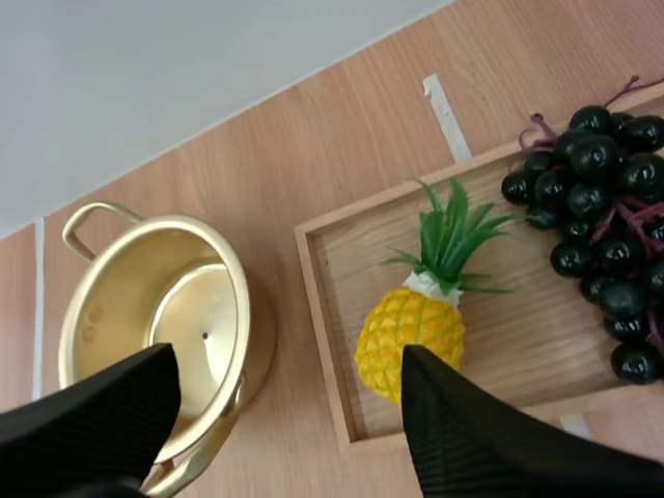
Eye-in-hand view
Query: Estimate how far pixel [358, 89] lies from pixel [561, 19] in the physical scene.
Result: 156 millimetres
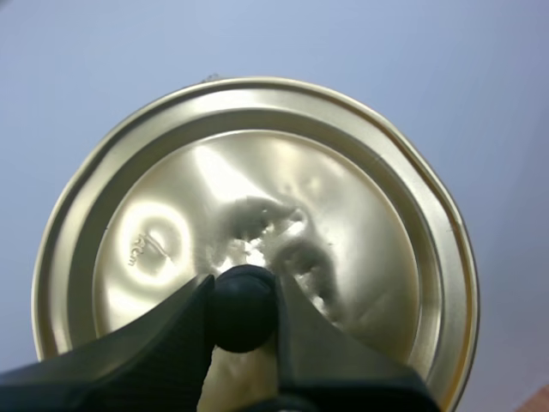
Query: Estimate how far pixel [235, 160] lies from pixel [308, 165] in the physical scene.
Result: 32 millimetres
